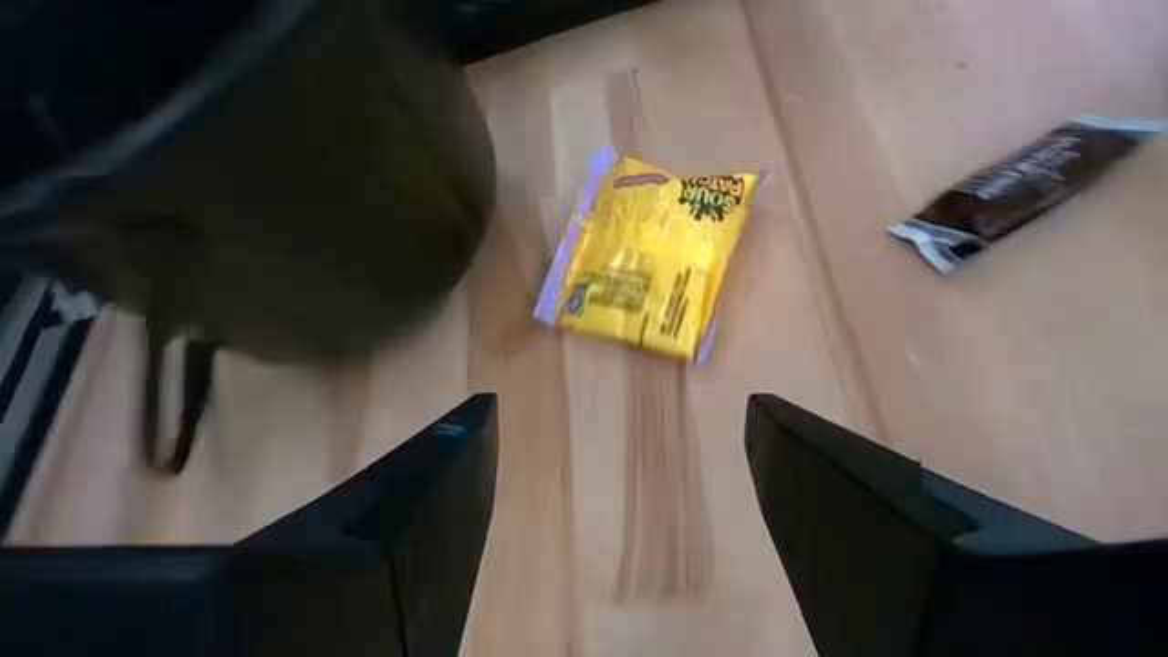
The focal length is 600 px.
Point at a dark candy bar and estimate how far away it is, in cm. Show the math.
Position in the image: (1022, 183)
Opposite edges: (917, 249), (1130, 119)
Apparent size = sqrt((1130 - 917)**2 + (249 - 119)**2) = 250 px
True size ~ 8.0 cm
Depth = focal length * true size / apparent size = 600 * 8.0 / 250 = 19.2 cm
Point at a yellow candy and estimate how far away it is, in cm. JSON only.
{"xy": [650, 247], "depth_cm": 22.1}
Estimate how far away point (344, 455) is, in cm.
23.7
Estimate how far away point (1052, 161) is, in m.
0.191
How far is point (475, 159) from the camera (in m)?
0.236
